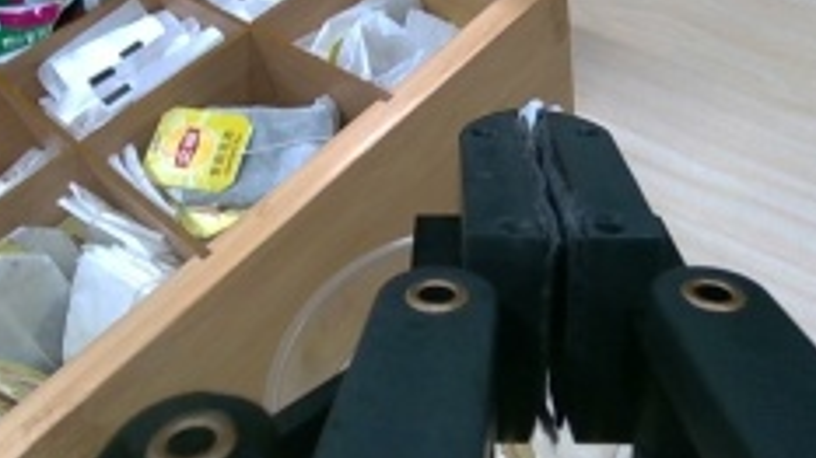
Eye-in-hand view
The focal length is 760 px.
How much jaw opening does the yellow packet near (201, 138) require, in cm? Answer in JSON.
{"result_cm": 3.1}
